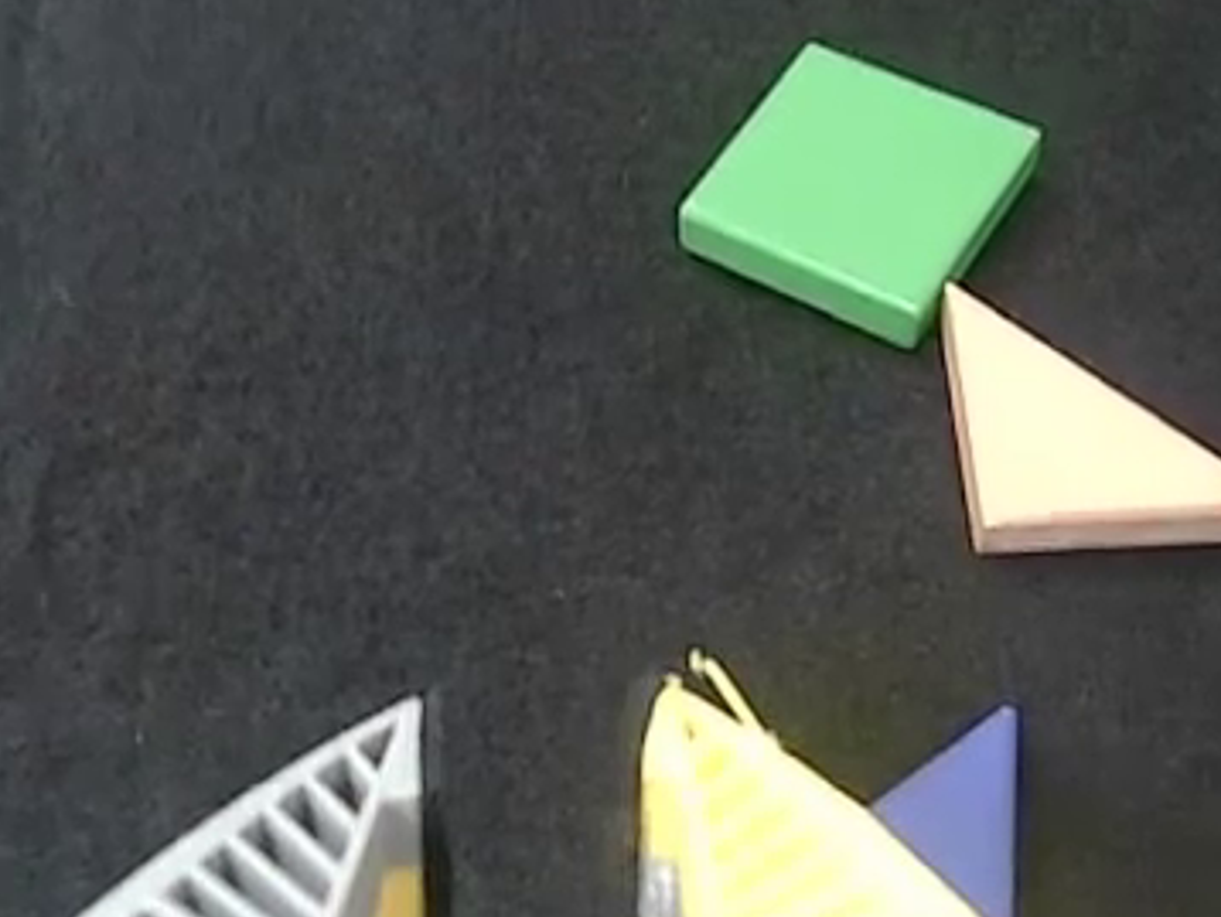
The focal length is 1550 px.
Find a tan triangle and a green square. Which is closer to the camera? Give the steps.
Tan triangle: pixel (1103, 465), depth ≈ 17.9 cm
Green square: pixel (861, 196), depth ≈ 20.2 cm
Compare the depths: 17.9 < 20.2
Closer: tan triangle
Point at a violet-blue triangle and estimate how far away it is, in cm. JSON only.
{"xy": [956, 823], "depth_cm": 15.6}
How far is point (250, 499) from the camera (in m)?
0.197
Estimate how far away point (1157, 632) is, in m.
0.176
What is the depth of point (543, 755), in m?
0.176
